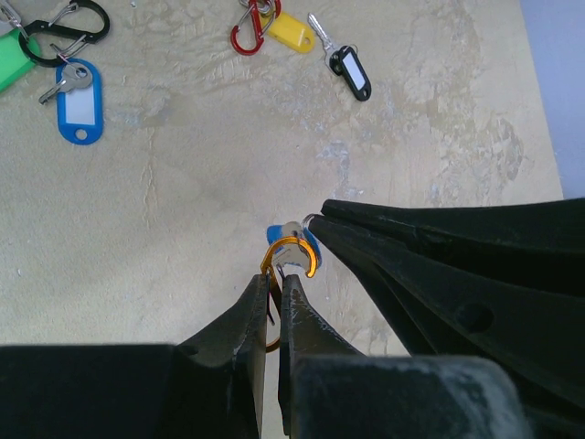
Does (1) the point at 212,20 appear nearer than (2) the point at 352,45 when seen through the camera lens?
Yes

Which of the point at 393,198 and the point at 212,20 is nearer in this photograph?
the point at 212,20

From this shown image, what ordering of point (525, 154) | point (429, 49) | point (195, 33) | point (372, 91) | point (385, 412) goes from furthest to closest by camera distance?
point (525, 154) > point (429, 49) > point (372, 91) > point (195, 33) > point (385, 412)

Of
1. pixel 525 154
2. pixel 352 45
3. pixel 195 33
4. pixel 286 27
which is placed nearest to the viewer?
pixel 195 33

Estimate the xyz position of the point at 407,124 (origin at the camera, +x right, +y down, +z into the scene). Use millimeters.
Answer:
(105, -93, 338)

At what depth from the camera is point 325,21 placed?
290 mm

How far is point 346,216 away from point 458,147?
0.964 feet

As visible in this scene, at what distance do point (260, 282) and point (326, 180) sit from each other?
17.6cm

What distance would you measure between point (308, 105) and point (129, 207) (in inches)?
6.07

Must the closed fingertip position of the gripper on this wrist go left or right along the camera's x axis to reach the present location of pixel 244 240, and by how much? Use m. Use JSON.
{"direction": "left", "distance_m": 0.030}

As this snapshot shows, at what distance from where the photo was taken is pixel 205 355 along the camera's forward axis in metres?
0.067

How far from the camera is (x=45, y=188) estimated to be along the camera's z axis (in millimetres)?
196

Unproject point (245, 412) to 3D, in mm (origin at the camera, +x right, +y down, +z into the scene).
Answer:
(-9, 34, 63)

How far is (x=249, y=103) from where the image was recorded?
25.7cm

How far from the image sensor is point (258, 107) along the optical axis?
0.261m

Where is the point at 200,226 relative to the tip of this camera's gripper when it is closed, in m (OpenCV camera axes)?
(-0.057, -0.022, 0.092)

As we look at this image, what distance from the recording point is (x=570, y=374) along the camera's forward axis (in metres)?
0.067

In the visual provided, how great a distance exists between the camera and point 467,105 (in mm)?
385

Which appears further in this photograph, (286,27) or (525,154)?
(525,154)

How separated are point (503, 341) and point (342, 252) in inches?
2.82

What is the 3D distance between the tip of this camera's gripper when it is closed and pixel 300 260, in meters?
0.013

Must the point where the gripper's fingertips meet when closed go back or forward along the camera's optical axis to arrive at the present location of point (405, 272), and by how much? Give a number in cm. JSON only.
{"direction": "back", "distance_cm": 4.0}

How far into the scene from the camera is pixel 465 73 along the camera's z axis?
0.383 metres

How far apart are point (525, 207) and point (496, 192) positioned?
1.173 feet

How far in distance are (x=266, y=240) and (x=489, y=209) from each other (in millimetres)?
179

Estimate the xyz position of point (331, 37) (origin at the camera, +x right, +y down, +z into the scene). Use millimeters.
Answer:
(28, -154, 293)

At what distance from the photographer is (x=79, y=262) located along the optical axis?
0.672 feet
